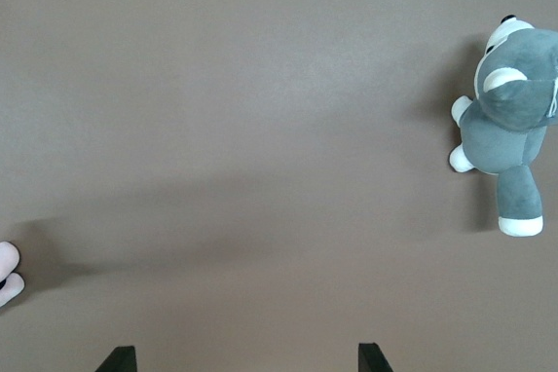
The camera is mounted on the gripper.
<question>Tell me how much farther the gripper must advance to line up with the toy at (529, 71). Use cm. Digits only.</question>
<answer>26.4</answer>
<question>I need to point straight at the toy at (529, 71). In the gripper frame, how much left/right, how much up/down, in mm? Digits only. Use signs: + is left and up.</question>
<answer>-293, 186</answer>
